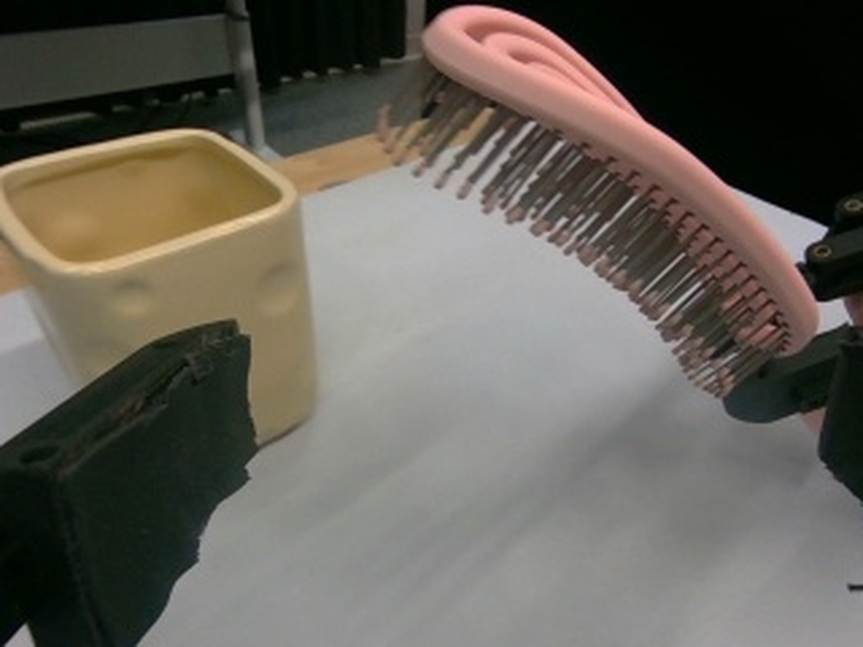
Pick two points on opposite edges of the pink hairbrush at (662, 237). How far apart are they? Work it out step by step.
Real span: about 10.3 cm
Edge pixels: (423, 60), (805, 342)
Span in the image = sqrt((805 - 423)^2 + (342 - 60)^2) = 475 px
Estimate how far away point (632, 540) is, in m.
0.239
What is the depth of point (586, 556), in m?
0.231
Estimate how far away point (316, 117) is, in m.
2.027
